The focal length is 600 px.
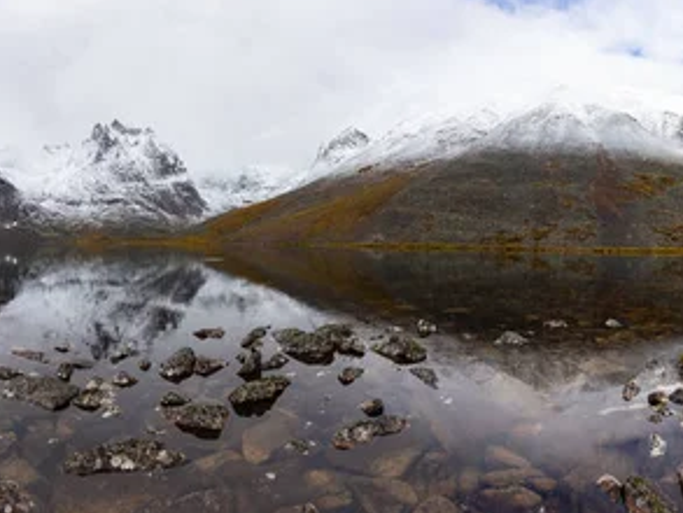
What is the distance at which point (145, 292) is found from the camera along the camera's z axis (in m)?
66.5

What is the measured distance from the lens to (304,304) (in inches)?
2228

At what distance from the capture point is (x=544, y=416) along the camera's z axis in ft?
78.1

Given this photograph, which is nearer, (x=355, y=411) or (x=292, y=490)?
(x=292, y=490)

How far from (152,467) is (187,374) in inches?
425

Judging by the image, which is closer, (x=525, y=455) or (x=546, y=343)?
(x=525, y=455)

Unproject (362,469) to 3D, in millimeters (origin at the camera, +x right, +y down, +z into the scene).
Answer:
(502, 6323, 18091)

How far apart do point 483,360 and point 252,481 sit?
1872 cm

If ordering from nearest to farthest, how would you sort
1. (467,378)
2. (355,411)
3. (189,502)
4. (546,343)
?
(189,502), (355,411), (467,378), (546,343)

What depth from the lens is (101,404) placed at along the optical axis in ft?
73.3

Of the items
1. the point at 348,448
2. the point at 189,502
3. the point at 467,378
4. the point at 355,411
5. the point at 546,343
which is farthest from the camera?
the point at 546,343

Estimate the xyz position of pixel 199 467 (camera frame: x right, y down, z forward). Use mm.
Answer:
(-4303, 6284, 17554)

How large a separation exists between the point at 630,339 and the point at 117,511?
3380 centimetres

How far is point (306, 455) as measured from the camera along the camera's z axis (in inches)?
739

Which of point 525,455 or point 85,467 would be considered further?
point 525,455

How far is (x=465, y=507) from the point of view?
16203mm

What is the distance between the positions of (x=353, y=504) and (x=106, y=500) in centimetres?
650

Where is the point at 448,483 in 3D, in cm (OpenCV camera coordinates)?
(288, 640, 1751)

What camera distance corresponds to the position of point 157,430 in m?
20.3

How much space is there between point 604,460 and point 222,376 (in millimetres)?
16050

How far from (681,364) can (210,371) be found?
76.9 ft

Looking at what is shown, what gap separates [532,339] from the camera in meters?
38.7

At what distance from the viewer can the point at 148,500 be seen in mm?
15412
